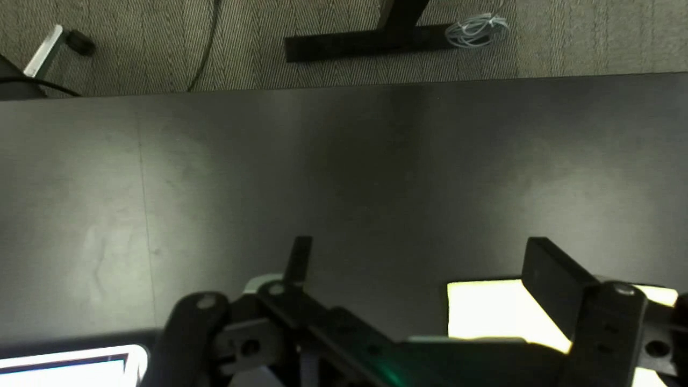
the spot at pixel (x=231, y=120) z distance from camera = 0.516 meters.
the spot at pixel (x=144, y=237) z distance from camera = 0.521 meters.
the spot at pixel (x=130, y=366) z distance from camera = 0.500 meters.
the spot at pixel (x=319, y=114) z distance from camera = 0.522 meters.
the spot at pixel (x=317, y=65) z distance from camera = 1.254 meters.
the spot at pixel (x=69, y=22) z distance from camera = 1.216 meters.
